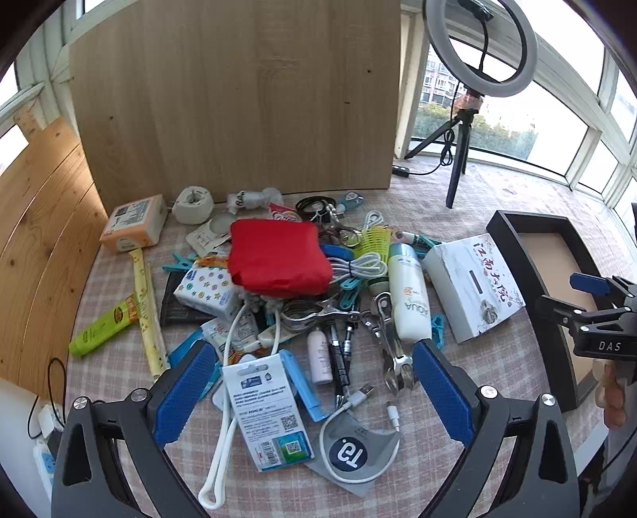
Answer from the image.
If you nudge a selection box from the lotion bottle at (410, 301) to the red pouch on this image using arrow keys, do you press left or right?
left

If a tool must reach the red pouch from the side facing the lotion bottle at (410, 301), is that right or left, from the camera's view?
right

